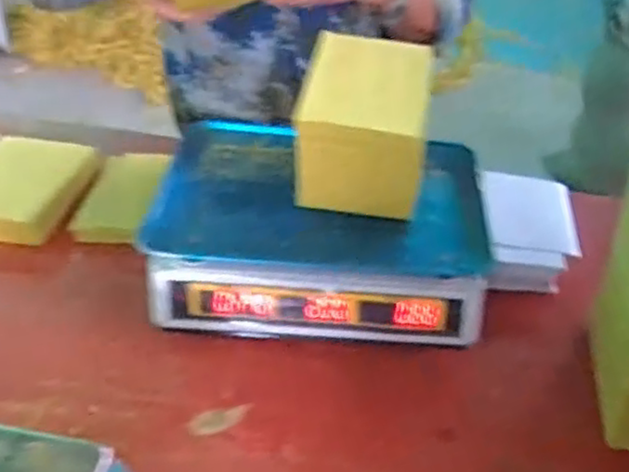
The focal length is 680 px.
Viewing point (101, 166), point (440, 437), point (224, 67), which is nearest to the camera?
point (440, 437)

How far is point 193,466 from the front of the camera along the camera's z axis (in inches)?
23.09

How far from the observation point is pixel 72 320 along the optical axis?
707 millimetres

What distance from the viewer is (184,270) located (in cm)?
65.2

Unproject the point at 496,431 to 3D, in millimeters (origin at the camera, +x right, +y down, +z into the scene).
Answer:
(164, 176, 596)

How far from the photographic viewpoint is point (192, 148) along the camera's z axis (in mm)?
757

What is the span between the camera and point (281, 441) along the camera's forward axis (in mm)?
603

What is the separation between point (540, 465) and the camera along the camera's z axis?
0.560 metres

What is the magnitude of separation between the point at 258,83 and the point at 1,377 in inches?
21.95

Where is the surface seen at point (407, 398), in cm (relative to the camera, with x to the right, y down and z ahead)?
(8.7, 15.1, 62.8)

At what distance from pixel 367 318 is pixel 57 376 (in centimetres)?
28.2

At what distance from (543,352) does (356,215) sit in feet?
0.757

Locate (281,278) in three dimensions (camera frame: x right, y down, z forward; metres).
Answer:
(-0.029, 0.040, 0.651)

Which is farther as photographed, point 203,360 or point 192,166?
point 192,166

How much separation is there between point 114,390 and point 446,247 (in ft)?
1.085

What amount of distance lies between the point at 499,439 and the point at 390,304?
16.0 centimetres

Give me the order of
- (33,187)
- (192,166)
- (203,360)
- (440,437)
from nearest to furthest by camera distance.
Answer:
(440,437) < (203,360) < (192,166) < (33,187)

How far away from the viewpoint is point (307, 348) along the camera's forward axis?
2.218 ft

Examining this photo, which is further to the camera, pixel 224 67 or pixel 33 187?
pixel 224 67

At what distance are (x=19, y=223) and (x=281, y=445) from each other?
393mm

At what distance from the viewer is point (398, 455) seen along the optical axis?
588 millimetres

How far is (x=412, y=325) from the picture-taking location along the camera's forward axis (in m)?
0.654

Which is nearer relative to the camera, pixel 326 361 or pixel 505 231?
pixel 326 361
